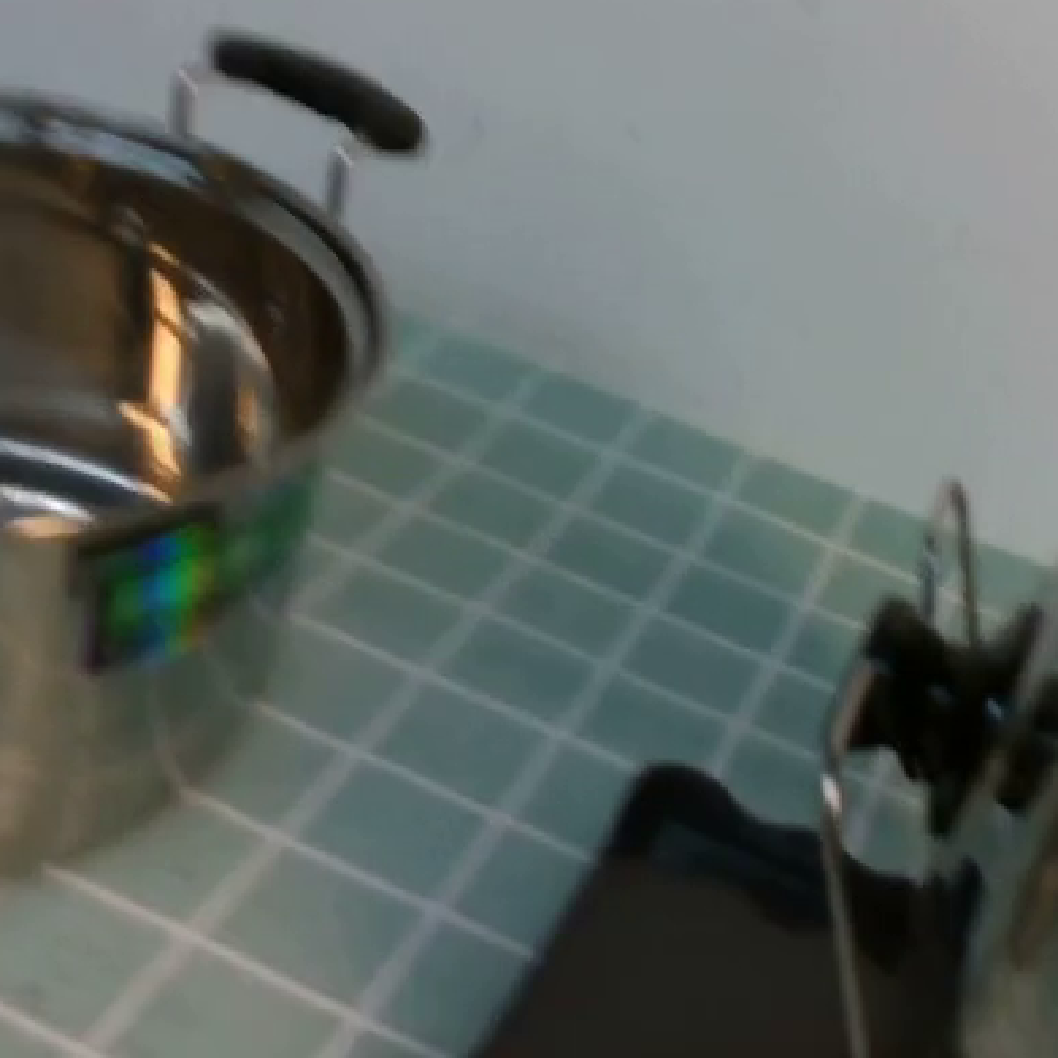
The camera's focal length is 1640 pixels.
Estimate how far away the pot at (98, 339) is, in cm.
48.1
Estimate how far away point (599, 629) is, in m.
0.560
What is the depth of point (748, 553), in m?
0.619
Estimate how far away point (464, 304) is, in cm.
69.4
